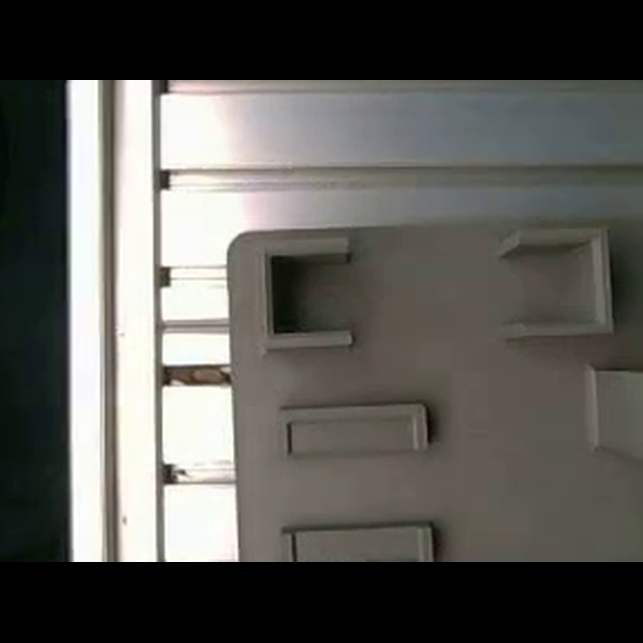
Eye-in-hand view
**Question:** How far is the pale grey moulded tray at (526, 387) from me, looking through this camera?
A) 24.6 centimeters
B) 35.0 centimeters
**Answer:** B

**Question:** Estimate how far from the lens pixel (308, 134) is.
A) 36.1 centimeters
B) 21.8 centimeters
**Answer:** A

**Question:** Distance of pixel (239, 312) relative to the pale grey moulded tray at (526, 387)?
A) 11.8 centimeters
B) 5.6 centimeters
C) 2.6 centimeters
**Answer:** A

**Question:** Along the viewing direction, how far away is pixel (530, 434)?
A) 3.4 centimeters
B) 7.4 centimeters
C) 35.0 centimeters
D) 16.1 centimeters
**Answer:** C

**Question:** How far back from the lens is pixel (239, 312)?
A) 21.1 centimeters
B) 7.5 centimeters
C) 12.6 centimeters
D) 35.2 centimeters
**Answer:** D

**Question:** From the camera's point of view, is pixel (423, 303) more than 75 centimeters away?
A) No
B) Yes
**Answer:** A

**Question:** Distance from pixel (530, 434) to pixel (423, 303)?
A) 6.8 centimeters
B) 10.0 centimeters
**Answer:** A

